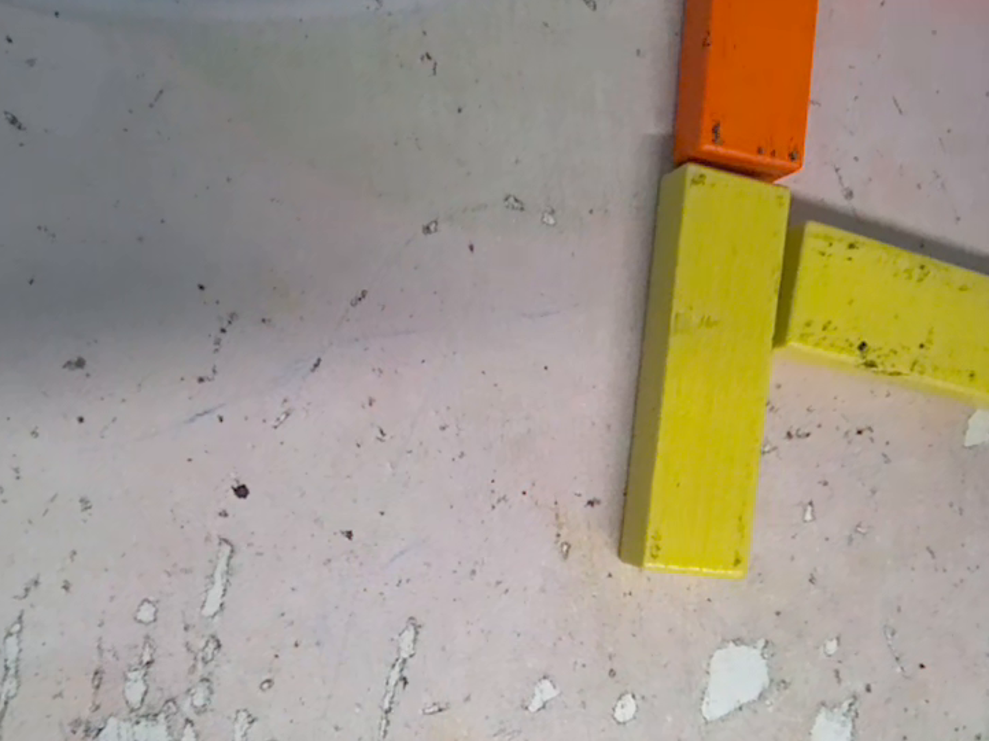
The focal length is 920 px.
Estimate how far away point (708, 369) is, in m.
0.22
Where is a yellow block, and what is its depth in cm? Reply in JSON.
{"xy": [715, 284], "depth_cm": 21.8}
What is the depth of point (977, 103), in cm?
25.1
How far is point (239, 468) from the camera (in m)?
0.20
